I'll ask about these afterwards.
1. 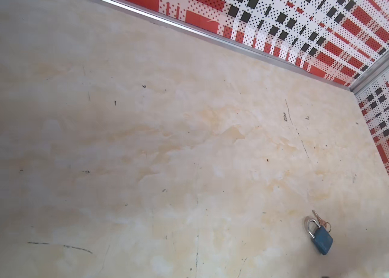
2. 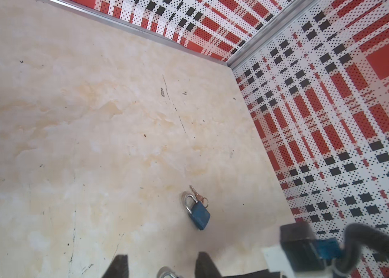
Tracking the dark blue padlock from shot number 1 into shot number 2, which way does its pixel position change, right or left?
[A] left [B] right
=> A
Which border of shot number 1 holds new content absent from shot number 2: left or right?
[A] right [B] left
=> B
